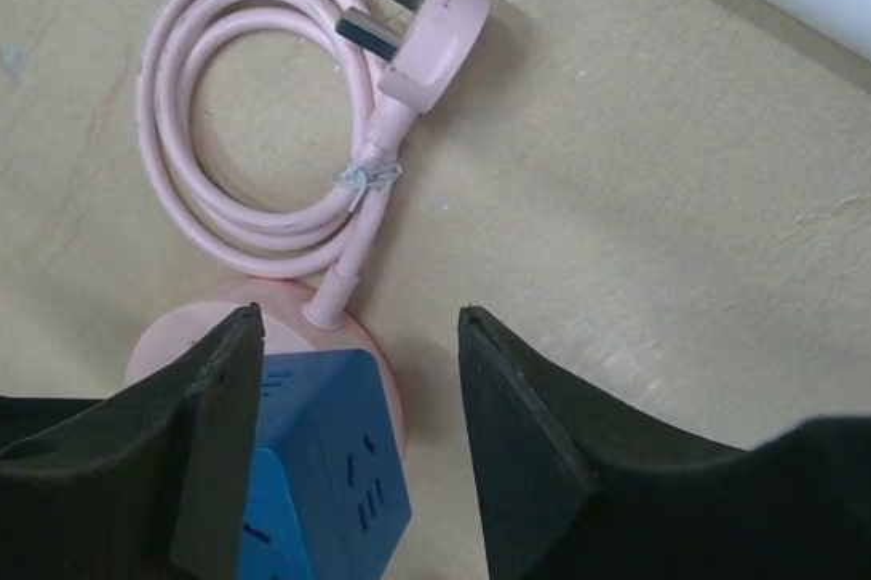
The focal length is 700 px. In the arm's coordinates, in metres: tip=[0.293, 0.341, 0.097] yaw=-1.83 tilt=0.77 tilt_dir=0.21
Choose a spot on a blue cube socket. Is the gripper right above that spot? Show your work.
Blue cube socket: pixel (326, 507)
Going straight down, the gripper lands at: (467, 254)
Offset right in the image: about -0.015 m
Offset up in the image: about -0.050 m
Image right, in the arm's axes = (cos(yaw), sin(yaw)) = (cos(-1.83), sin(-1.83)) = (-0.256, -0.967)
Image up, in the arm's axes = (-sin(yaw), cos(yaw)) = (0.967, -0.256)
Move = offset right * image right + offset up * image up = -0.015 * (-0.256, -0.967) + (-0.050) * (0.967, -0.256) = (-0.045, 0.027) m
New position = tip + move = (0.293, 0.341) + (-0.045, 0.027) = (0.248, 0.368) m
Distance to move = sqrt((-0.045)^2 + 0.027^2) = 0.052 m
Lined up (within 0.02 m)? 0.052 >= 0.02, so no
